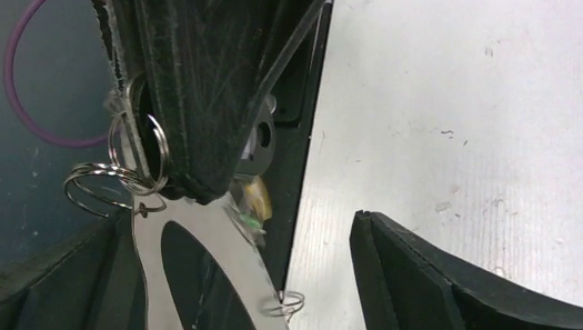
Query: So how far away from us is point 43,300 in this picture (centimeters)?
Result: It's 8.3 centimeters away.
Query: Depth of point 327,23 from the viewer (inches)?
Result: It's 18.1 inches away.
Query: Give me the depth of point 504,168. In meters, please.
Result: Approximately 0.369 meters.
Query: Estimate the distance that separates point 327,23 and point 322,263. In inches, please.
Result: Approximately 9.0 inches.
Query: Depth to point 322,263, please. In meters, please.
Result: It's roughly 0.366 meters from the lens.
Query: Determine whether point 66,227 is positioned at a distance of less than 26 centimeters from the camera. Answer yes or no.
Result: No
